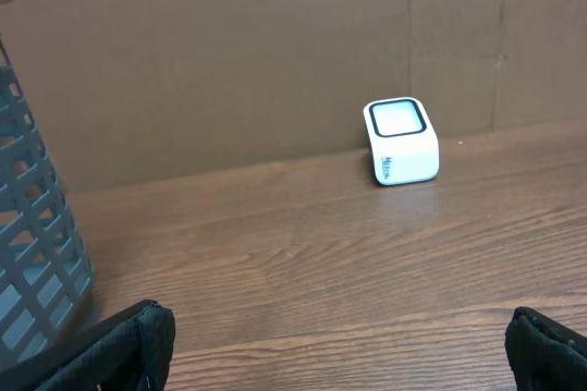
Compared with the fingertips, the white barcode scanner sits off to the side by four inches to the right.
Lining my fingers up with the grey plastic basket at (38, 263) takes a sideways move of nine inches to the left.
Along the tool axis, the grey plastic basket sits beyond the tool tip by six inches.
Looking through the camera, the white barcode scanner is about nineteen inches away.
